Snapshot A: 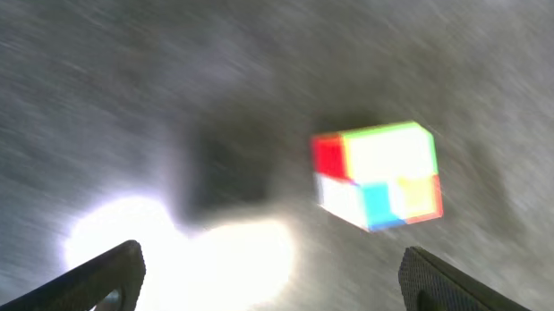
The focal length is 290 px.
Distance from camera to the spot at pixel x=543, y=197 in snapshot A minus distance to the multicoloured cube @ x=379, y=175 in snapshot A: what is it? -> approximately 8.7 cm
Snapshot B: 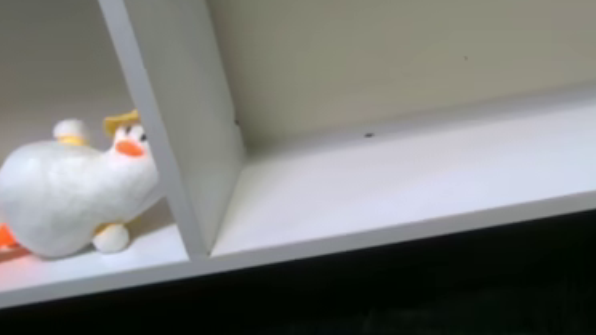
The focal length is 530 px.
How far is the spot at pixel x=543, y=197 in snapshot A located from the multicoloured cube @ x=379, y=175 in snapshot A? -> approximately 19.4 cm
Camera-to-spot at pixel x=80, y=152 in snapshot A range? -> approximately 17.6 cm
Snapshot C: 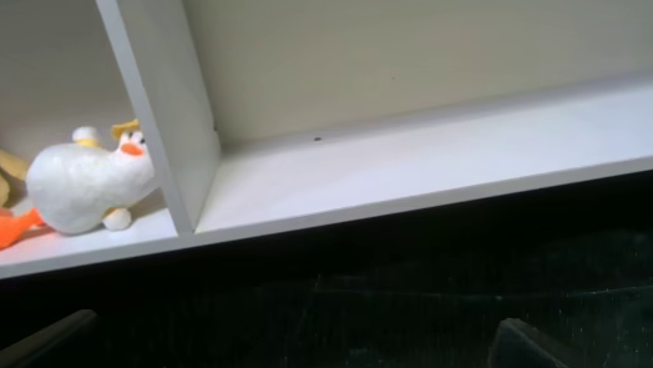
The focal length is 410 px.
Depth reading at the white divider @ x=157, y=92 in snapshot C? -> approximately 28.7 cm
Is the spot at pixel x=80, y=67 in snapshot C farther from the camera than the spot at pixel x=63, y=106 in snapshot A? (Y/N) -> Y
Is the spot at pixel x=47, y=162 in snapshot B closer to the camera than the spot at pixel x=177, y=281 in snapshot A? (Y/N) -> N
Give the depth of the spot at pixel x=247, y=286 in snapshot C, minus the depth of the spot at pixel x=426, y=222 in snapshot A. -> 15.2 cm
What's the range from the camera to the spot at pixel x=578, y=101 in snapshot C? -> approximately 45.3 cm
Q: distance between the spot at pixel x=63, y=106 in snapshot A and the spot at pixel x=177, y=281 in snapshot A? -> approximately 13.0 cm
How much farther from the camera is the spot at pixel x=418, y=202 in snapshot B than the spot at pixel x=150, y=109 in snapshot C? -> 5.9 cm
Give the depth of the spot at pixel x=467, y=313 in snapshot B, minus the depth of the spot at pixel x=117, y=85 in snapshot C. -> -5.5 cm
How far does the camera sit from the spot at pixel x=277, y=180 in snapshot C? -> approximately 37.6 cm
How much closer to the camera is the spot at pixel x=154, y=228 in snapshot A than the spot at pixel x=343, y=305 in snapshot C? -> 15.8 cm
